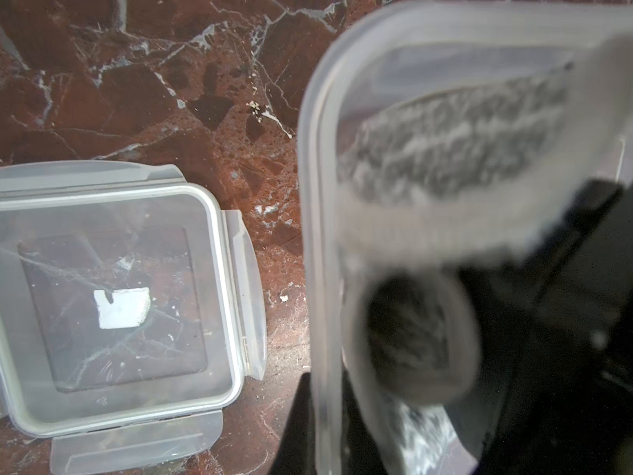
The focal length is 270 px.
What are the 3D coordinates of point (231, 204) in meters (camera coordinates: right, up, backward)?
(-0.066, 0.024, -0.215)

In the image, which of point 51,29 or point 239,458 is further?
point 239,458

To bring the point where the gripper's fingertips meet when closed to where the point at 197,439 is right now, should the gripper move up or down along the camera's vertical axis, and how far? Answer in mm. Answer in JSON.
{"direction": "down", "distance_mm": 116}

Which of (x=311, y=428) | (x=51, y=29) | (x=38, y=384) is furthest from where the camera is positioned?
(x=38, y=384)

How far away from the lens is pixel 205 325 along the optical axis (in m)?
0.227

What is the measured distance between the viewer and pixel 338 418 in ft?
0.248

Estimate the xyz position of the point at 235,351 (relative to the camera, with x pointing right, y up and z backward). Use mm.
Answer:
(-68, -91, -232)

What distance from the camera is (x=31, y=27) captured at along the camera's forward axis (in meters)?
0.189

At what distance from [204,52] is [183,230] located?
0.406 ft

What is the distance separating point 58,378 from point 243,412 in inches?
5.74

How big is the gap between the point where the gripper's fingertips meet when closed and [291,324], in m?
0.142

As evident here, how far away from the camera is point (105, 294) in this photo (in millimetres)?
217

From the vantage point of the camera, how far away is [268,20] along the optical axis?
0.649 feet

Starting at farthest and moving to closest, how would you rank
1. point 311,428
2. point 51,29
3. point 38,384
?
1. point 38,384
2. point 51,29
3. point 311,428

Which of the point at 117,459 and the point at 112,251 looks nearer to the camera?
the point at 112,251

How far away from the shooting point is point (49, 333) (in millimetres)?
218

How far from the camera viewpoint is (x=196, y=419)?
0.238m

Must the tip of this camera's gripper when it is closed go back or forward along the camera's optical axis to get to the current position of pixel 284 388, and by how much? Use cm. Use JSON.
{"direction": "forward", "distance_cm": 14.6}

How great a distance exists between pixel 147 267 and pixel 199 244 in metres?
0.043

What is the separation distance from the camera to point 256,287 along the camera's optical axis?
22.6 cm

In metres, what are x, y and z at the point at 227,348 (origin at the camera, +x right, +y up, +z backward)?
(-0.075, -0.088, -0.231)

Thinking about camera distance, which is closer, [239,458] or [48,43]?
[48,43]

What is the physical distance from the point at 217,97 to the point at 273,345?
7.55 inches

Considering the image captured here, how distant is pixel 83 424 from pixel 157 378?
0.067 m

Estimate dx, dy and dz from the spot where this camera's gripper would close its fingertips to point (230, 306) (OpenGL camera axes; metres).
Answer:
(-0.077, -0.004, -0.131)

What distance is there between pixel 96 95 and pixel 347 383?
0.243 metres

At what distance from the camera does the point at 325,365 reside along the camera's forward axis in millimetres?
65
